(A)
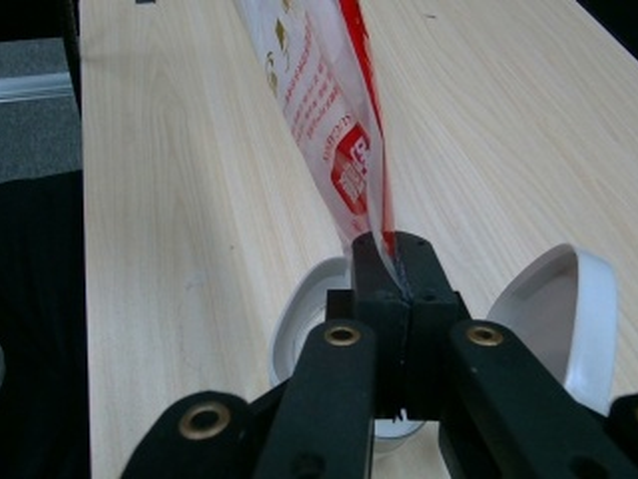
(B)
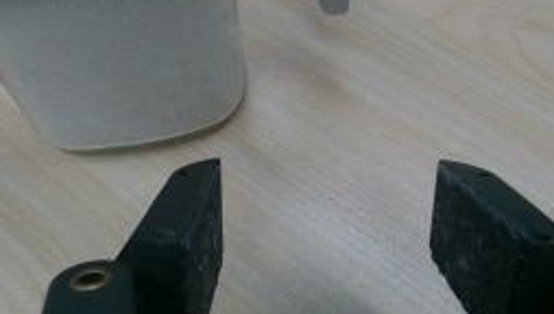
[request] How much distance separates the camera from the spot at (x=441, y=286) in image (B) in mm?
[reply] 131
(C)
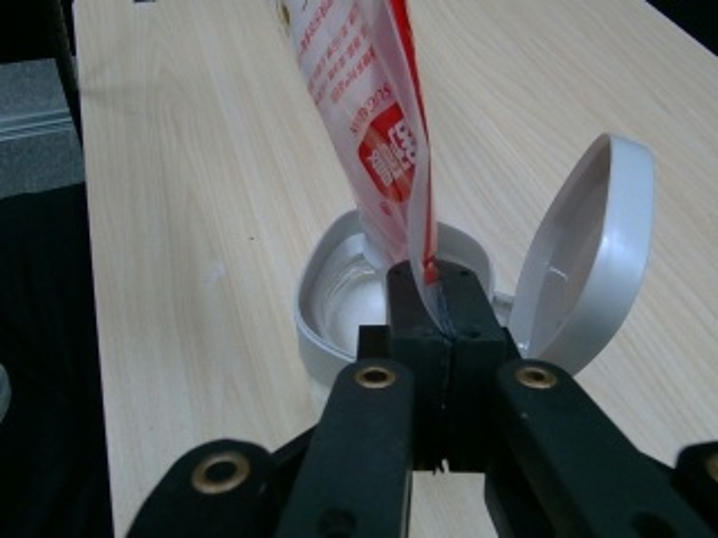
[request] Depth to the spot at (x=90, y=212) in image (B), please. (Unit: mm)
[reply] 145
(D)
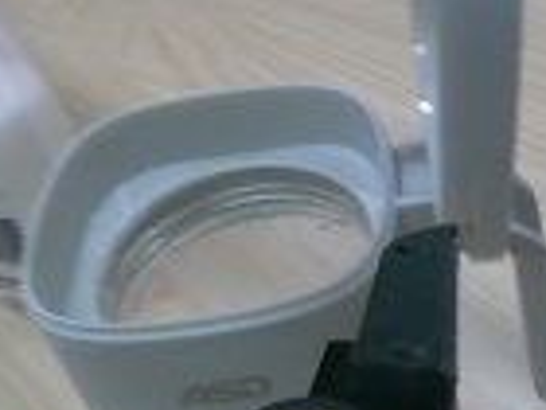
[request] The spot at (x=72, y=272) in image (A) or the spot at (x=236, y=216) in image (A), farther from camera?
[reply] spot at (x=72, y=272) in image (A)
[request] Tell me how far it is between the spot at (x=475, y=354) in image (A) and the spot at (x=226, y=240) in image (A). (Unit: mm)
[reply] 279
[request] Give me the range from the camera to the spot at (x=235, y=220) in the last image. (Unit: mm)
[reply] 220
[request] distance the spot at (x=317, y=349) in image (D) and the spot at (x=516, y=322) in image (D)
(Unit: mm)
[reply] 130
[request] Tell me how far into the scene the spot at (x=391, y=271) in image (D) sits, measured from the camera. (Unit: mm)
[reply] 93
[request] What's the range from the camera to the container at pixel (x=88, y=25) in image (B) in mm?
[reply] 111
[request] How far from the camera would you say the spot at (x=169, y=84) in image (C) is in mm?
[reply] 425
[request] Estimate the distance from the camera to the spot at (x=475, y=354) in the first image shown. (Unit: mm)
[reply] 67
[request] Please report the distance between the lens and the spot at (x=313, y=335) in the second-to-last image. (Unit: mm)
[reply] 181
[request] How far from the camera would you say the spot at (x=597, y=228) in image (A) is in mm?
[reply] 349
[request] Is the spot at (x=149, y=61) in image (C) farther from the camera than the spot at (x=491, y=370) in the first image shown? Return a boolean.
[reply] True
